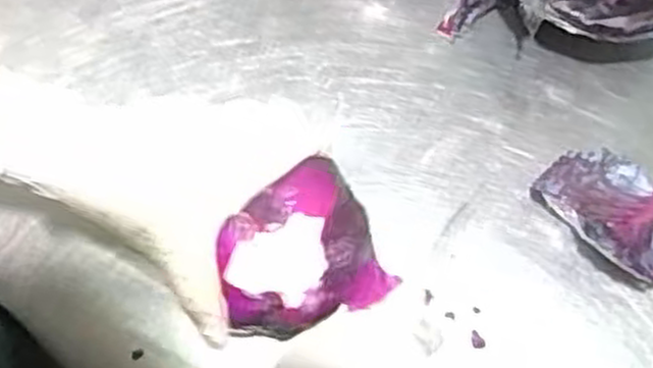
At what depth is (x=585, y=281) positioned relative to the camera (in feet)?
1.697

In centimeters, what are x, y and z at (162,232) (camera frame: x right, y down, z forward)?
(-7.8, 2.3, 38.5)

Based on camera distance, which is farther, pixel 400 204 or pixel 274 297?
pixel 400 204

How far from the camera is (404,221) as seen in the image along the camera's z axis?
20.86 inches

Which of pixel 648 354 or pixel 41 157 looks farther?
pixel 648 354

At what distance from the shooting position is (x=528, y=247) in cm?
52.5

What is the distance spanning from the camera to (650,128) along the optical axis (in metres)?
0.555

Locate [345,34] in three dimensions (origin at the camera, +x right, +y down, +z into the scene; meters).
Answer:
(0.014, -0.107, 0.580)

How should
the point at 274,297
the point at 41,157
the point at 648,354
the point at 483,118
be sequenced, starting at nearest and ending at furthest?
1. the point at 41,157
2. the point at 274,297
3. the point at 648,354
4. the point at 483,118

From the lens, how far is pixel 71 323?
1.641 ft

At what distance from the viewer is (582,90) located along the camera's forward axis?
0.565 metres

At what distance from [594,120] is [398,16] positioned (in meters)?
0.154

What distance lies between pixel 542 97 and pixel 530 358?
7.02 inches

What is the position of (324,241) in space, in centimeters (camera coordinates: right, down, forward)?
(-0.1, 2.9, 41.9)

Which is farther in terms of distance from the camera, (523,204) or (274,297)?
(523,204)

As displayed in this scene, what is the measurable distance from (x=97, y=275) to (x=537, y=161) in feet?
0.968

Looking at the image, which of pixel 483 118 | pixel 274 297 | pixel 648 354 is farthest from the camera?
pixel 483 118

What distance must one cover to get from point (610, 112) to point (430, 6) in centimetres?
14.5

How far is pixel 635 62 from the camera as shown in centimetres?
57.5

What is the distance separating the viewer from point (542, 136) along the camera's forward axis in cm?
55.1

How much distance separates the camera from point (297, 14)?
584 mm

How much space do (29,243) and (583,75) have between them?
1.279 ft
